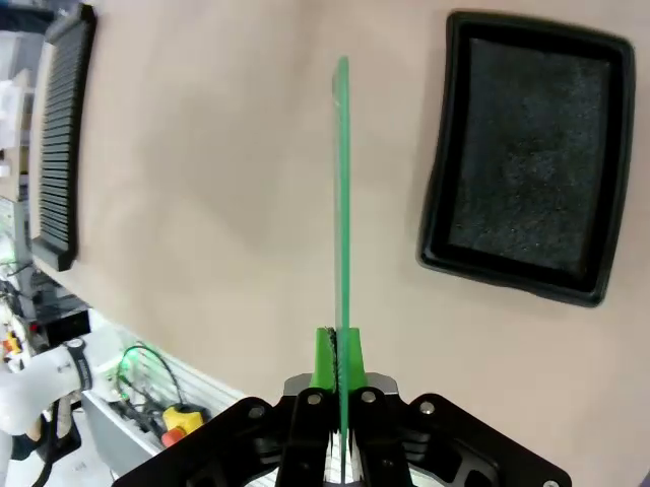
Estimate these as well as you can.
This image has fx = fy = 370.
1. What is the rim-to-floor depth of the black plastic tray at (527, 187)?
1.9 centimetres
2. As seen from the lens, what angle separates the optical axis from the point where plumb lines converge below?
29 deg
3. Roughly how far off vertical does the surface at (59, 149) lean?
89 deg
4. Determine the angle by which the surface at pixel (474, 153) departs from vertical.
89 deg
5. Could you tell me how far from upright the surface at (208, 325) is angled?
90 deg
